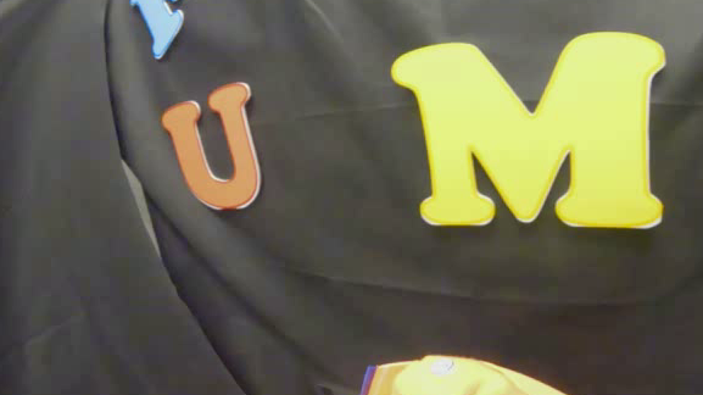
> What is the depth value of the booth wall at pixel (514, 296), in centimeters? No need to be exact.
60 centimeters
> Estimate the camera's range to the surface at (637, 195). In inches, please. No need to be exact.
17 inches
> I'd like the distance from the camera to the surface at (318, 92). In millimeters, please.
630 millimeters
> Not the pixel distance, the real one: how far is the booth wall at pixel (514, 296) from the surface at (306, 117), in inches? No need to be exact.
20 inches
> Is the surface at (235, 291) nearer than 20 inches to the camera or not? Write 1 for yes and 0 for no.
0
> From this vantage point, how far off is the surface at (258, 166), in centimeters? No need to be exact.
77 centimeters
